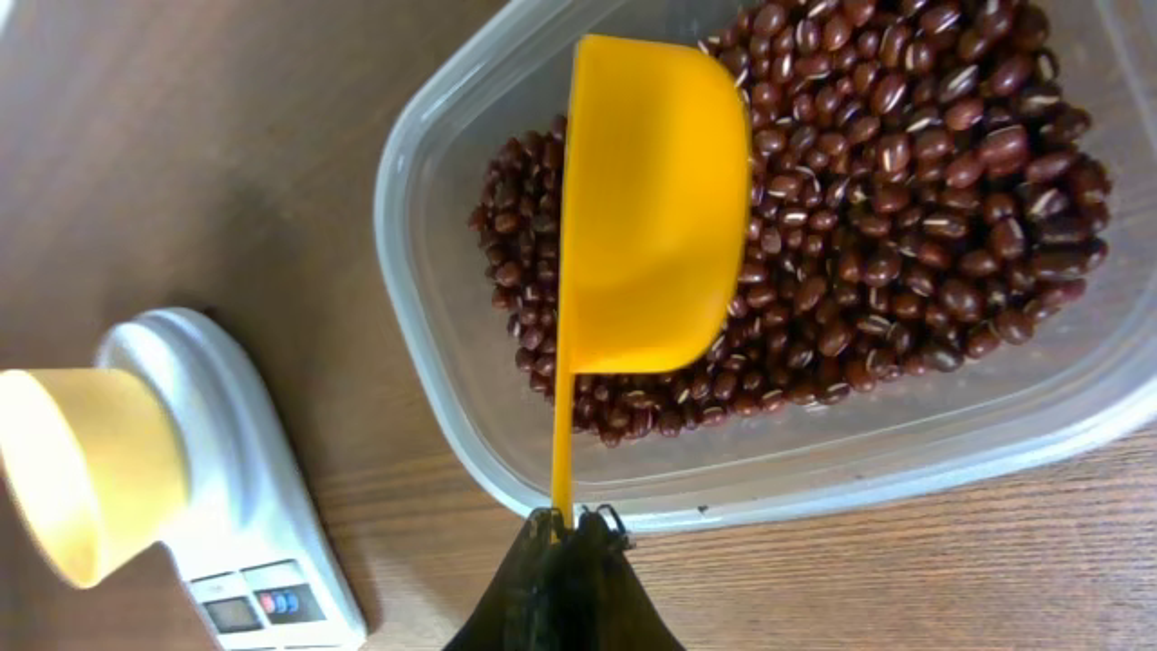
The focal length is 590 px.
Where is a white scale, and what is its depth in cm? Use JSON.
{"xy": [272, 595], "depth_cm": 33.7}
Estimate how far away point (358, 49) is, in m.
0.25
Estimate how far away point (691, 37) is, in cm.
13.6
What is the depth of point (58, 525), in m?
0.34
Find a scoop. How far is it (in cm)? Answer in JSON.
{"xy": [657, 179], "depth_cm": 9.8}
